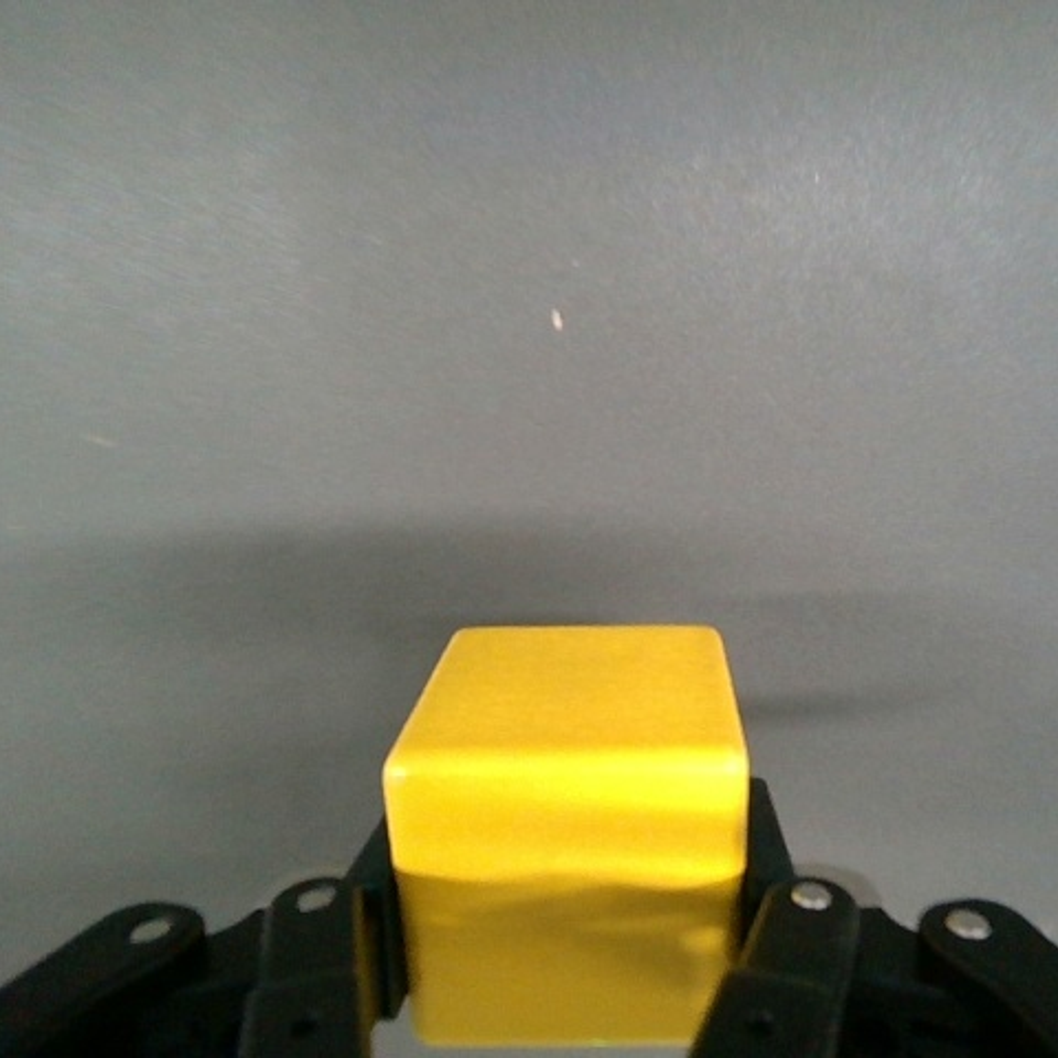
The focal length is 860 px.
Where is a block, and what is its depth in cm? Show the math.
Position in the image: (567, 750)
Edges: (391, 835), (746, 835)
Apparent size = 746 − 391 = 355 px
Real size ≈ 4.8 cm
Depth = focal length × real size / apparent size = 860 × 4.8 / 355 = 11.6 cm
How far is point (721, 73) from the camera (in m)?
0.21
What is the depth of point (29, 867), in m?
0.25
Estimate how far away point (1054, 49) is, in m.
0.21
